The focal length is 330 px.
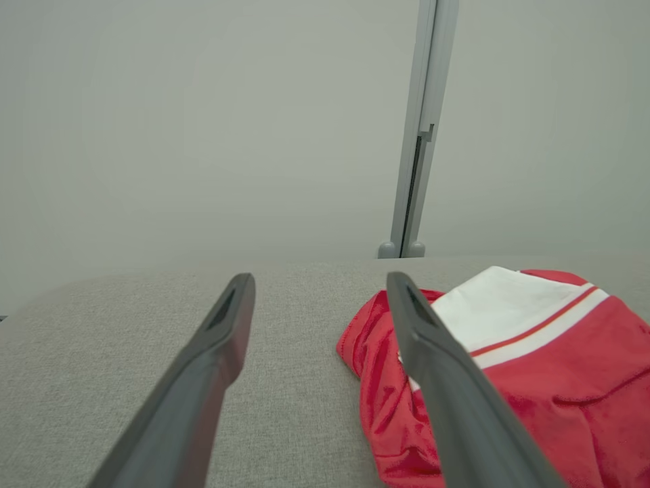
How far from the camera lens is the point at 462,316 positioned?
237mm

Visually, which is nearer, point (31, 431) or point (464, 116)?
point (31, 431)

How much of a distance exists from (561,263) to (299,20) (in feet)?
1.875

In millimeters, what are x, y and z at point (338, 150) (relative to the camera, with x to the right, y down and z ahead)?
(30, -189, 689)

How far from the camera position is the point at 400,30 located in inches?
23.79

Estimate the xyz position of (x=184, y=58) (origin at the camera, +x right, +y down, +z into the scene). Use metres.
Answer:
(-0.245, -0.324, 0.591)

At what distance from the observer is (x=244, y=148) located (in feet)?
2.194

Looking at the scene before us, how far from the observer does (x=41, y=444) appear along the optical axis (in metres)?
0.207

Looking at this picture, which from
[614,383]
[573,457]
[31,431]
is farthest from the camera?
[31,431]

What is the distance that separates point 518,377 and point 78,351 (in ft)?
1.148

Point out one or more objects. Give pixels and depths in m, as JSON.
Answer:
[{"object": "garment", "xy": [545, 379], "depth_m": 0.193}]

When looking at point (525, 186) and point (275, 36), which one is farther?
point (525, 186)

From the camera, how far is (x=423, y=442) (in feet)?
0.553

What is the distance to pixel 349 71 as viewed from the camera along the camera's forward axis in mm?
626

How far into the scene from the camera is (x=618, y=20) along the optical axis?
0.615 metres

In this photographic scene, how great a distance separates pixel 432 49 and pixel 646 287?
0.518 metres

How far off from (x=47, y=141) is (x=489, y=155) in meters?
0.880

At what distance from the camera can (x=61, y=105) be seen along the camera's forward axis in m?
0.600
